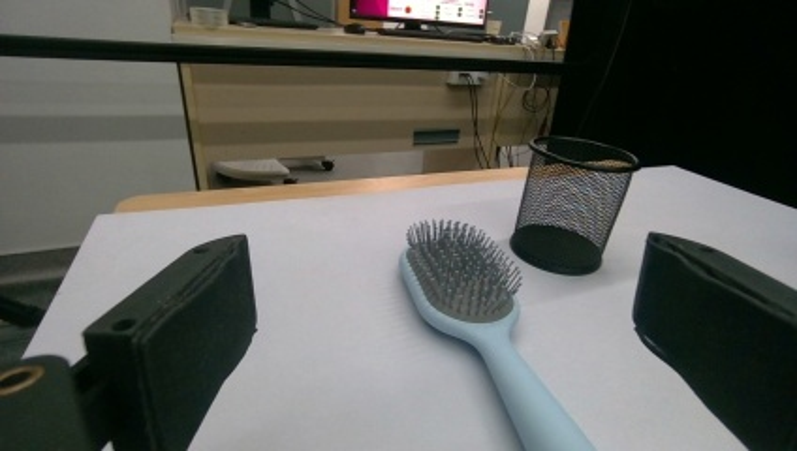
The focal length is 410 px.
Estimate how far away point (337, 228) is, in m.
0.394
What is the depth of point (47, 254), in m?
1.268
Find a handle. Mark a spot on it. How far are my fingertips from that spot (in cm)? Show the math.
Where the fingertips would meet: at (433, 252), depth ~ 11.4 cm
Handle: at (546, 427), depth ~ 18.6 cm
Ahead = object depth - fingertip depth = 18.6 - 11.4 = 7.2 cm
Right of the fingertips ~ 5.8 cm
Down from the fingertips ~ 8.5 cm
Straight-line distance = sqrt(ahead**2 + right**2 + down**2) = sqrt(7.2**2 + 5.8**2 + 8.5**2) = 12.6 cm
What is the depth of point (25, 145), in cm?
111.8
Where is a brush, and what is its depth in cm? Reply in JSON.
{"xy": [461, 275], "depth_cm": 28.8}
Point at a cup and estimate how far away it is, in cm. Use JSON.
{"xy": [581, 170], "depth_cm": 30.9}
